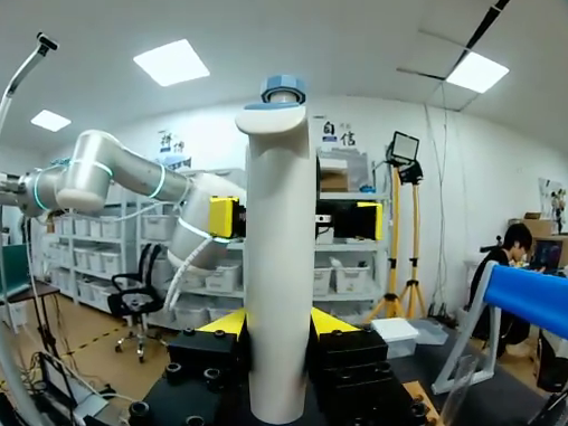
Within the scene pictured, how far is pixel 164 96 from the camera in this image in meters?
2.357

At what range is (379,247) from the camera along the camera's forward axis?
1.819m

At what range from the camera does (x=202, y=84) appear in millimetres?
2224

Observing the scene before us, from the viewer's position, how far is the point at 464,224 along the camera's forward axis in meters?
2.226

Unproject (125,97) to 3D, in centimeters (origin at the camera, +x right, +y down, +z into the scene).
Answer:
(-195.2, -146.8, 219.6)

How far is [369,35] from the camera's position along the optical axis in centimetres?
145.4

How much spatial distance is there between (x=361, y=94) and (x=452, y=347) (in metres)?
2.667

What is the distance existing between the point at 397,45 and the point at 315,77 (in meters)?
0.946

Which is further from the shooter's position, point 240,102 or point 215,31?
point 240,102

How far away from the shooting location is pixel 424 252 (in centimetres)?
223.4

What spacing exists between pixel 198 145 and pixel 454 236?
320.0 centimetres

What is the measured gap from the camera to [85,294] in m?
2.101

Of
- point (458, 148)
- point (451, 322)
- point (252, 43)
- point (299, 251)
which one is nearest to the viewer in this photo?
point (299, 251)

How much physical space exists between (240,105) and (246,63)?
690 millimetres

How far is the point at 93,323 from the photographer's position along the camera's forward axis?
68.55 inches

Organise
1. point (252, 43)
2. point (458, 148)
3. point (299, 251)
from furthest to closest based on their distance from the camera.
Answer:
point (458, 148) > point (252, 43) > point (299, 251)

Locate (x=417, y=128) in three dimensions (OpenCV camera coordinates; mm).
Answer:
(1589, -1028, 2362)

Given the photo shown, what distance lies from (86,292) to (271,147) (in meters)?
3.380

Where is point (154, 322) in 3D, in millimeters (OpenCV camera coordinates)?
(-1323, 1109, 1964)

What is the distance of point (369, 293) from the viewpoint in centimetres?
182.6

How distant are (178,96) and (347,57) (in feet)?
6.371

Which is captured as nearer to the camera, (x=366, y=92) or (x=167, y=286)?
(x=167, y=286)

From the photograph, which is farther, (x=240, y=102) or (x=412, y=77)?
(x=240, y=102)
